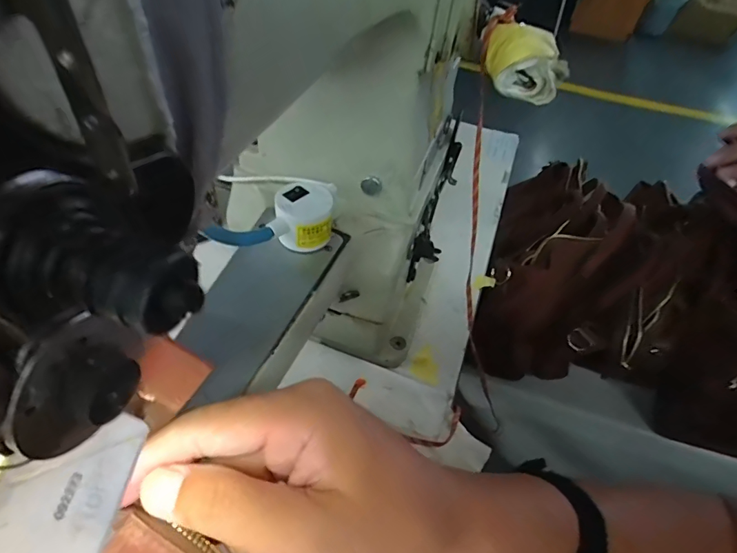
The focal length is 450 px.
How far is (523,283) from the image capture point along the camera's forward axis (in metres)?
0.528

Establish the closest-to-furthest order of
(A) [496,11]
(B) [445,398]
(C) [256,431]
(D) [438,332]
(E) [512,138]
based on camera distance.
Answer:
(C) [256,431], (A) [496,11], (B) [445,398], (D) [438,332], (E) [512,138]

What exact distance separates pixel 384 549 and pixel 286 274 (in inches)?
6.67

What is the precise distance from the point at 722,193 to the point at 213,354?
534 millimetres

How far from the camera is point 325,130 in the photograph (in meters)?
0.304

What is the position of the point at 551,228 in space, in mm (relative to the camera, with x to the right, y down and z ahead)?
(249, -65, 618)

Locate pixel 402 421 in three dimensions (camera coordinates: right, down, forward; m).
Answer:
(0.028, 0.117, 0.366)

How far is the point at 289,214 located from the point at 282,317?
0.211 feet

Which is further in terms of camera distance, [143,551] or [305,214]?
[305,214]

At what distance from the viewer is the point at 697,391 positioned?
540mm

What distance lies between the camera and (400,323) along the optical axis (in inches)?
17.70

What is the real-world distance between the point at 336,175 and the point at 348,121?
0.041m

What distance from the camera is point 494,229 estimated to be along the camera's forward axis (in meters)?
0.571

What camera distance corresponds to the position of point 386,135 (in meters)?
0.291

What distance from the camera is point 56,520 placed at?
0.086 metres

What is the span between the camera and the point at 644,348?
56.4 centimetres

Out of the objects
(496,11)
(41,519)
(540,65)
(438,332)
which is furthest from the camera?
(438,332)

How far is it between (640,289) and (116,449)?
1.967 feet

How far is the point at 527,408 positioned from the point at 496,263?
264 mm

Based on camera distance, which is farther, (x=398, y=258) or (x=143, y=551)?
(x=398, y=258)

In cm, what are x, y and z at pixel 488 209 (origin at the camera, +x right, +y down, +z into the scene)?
(16.0, -9.0, 60.5)

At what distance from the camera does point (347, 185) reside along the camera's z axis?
32.3cm

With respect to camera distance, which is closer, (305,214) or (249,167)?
(305,214)
